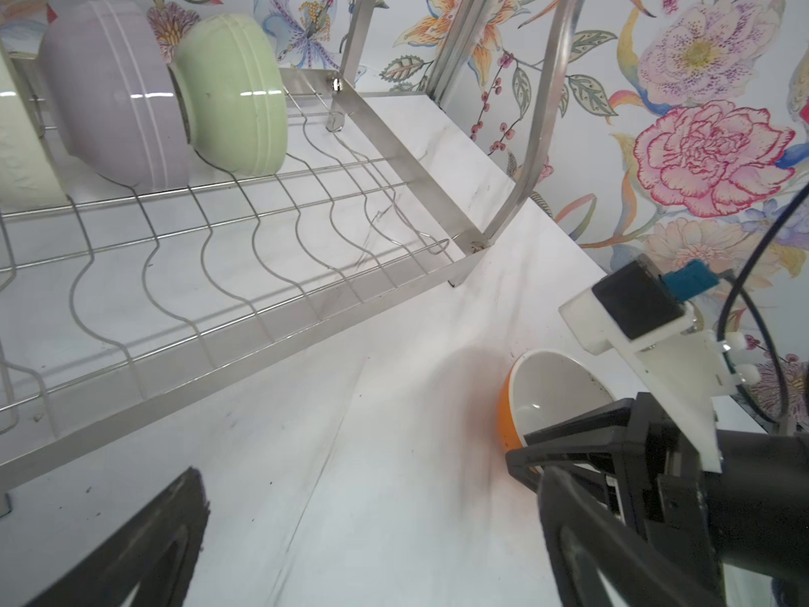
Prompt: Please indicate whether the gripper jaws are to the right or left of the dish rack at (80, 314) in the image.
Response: Right.

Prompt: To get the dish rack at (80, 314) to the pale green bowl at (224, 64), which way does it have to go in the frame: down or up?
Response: Up.

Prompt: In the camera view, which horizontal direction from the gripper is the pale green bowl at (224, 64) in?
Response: Left.

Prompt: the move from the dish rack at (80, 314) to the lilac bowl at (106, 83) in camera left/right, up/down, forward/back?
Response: Right: 0.048 m, up: 0.129 m and back: 0.037 m.

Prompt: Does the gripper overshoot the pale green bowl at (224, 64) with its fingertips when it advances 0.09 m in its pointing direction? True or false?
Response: False.

